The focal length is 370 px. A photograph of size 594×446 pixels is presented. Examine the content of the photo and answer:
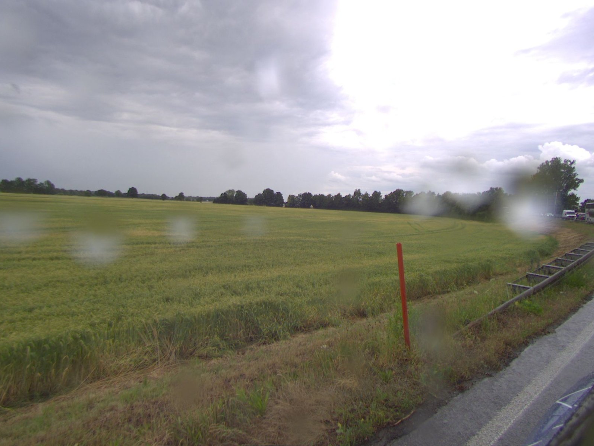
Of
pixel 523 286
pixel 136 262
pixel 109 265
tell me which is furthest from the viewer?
pixel 136 262

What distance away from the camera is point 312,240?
85.6 feet

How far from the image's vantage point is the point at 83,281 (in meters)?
9.43

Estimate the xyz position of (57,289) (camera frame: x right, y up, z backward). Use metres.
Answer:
(-5.70, -1.52, -8.41)

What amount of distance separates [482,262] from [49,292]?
51.6ft

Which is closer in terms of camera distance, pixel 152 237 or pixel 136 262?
pixel 136 262

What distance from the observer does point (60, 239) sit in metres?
18.2

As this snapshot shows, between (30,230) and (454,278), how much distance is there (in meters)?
24.9

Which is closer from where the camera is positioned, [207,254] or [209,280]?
[209,280]

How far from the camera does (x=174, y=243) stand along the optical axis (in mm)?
20722

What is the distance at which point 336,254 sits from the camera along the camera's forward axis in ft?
61.1

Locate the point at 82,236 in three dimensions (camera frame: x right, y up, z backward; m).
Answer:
(-12.38, -0.73, -20.48)

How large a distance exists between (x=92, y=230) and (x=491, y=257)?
992 inches

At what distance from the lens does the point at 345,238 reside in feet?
100

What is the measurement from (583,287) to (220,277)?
352 inches

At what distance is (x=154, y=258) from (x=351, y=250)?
10.8 m

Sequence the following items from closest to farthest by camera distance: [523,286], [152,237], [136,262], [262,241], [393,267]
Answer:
1. [523,286]
2. [136,262]
3. [393,267]
4. [152,237]
5. [262,241]

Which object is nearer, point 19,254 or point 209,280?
point 209,280

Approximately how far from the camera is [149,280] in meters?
10.3

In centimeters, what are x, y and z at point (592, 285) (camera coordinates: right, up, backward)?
(602, -123, -798)

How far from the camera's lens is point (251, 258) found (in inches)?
612

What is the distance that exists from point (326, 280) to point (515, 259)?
1413 centimetres

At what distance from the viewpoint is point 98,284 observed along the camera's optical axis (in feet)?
30.2
